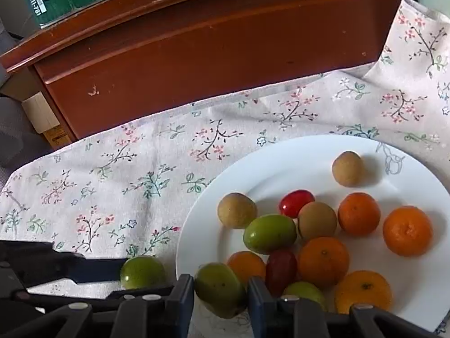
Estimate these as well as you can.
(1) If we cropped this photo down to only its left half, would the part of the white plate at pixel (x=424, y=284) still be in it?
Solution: No
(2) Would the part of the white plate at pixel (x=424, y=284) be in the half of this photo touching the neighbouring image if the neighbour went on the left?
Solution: No
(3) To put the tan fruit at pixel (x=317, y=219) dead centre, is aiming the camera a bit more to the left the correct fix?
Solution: No
